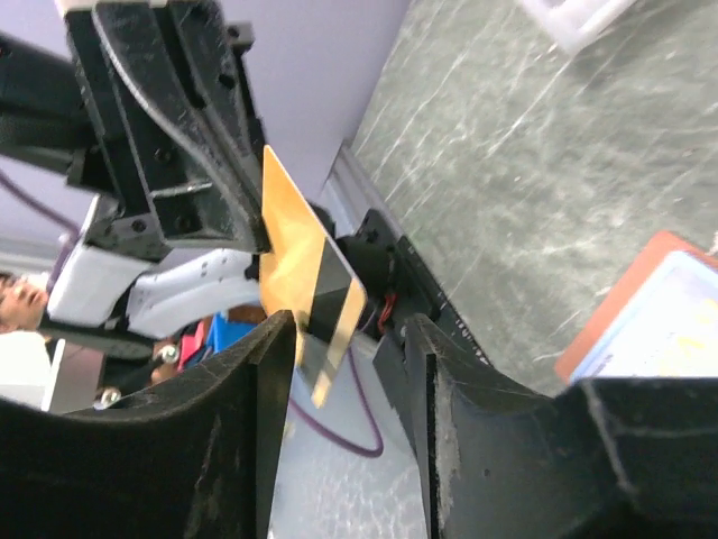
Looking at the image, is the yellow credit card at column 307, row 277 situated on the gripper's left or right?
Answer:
left
